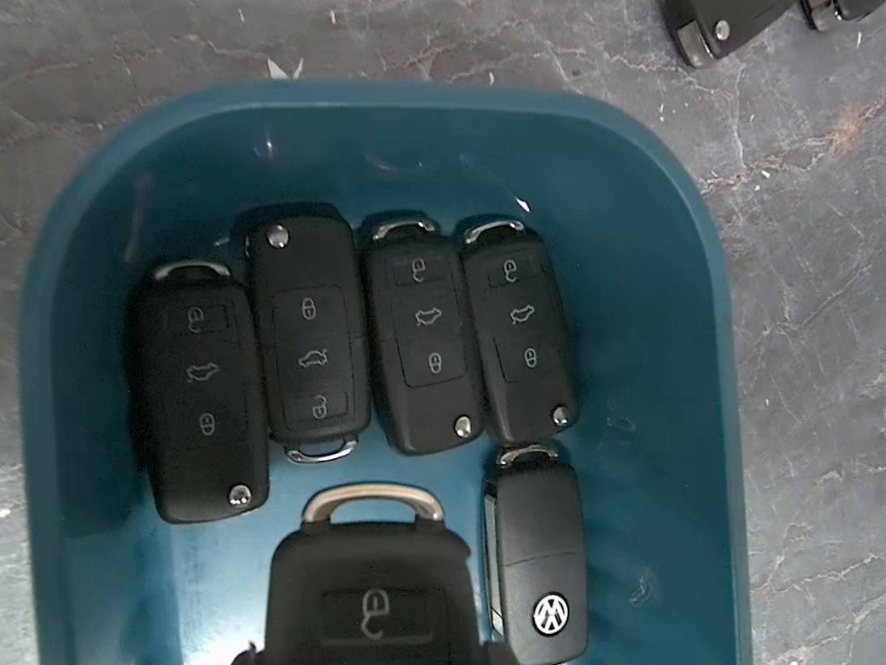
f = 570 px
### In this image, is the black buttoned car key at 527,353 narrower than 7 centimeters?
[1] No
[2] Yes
[2]

